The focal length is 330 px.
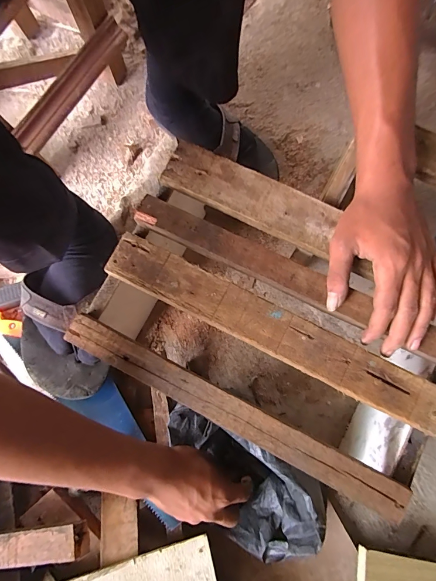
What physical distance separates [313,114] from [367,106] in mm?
303

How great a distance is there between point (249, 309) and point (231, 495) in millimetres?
214

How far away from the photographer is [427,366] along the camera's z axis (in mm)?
325

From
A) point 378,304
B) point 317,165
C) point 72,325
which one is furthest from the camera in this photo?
point 317,165

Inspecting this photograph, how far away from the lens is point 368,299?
0.320m

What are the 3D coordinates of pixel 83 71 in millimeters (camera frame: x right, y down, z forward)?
(-213, -344, 556)

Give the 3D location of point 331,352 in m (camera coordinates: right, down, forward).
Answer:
(0.110, 0.061, 0.310)

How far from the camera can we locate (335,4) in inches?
11.79

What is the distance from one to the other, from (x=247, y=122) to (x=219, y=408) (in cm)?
48.2

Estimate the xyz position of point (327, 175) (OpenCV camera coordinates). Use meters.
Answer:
(0.177, -0.184, 0.542)

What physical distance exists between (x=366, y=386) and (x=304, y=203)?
0.195 m

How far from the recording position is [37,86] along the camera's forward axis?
0.678 metres

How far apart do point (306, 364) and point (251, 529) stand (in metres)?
0.243

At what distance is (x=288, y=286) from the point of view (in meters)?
0.329

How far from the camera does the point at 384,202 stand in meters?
0.295

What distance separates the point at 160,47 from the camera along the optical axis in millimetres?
362

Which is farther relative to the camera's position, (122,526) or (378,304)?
(122,526)

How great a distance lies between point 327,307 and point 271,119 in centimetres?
39.9

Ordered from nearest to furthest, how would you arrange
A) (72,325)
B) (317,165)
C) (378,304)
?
(378,304) < (72,325) < (317,165)

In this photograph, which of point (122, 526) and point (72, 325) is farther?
point (122, 526)

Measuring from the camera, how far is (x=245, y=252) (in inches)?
13.42

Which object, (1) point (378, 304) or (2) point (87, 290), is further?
(2) point (87, 290)

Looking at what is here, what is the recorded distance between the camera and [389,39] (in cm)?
27.5
